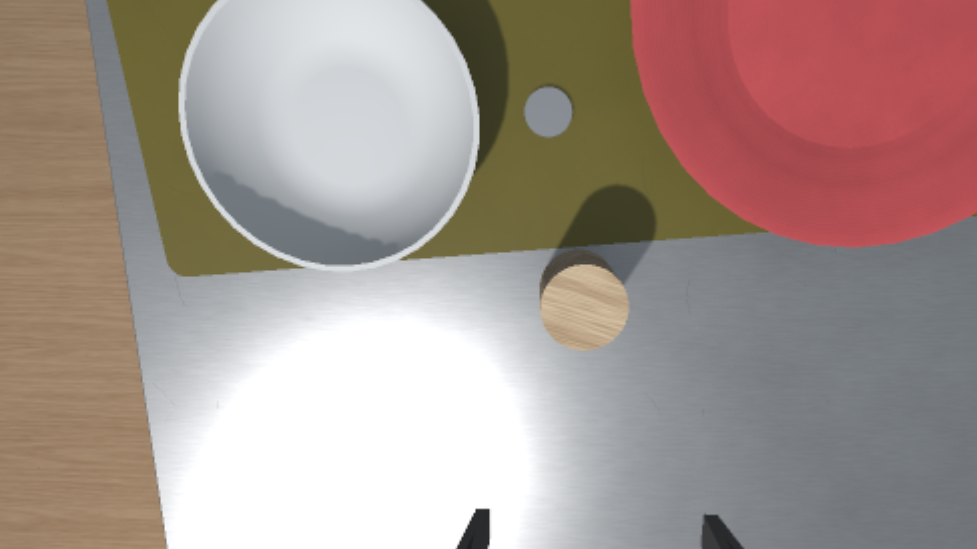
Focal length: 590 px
### Relative to the hand, does the bowl located at (328, 115) fall on the left or right?
Left.

### What's the approach-axis offset to the cylinder from the fingertips, in cm?
About 18.3 cm.

### gripper to the coin: go left or go right?
Left.

### Alignment to the surface at (530, 7), two components please: lateral and vertical. I need it in cm.
Left: 2.0 cm, up: 14.4 cm.

